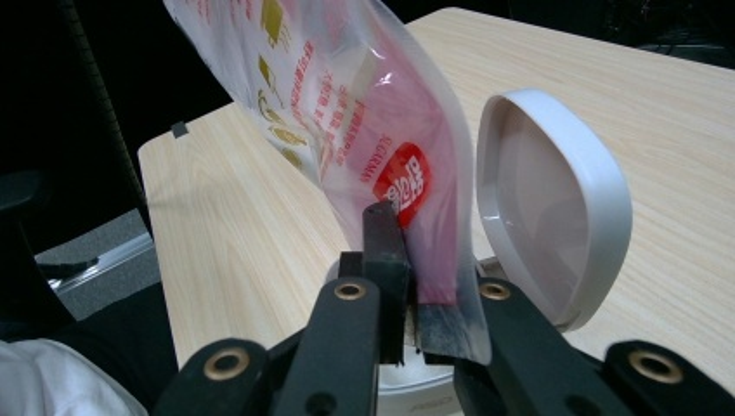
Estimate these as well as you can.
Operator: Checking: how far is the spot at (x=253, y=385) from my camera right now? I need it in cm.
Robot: 5.3 centimetres
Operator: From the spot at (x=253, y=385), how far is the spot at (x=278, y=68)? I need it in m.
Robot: 0.126 metres
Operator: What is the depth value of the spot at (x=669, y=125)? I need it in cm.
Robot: 35.5 centimetres
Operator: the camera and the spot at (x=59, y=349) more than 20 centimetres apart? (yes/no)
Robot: yes
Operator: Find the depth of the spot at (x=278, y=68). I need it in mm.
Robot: 149 millimetres
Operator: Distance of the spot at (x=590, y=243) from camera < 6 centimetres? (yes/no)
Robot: no
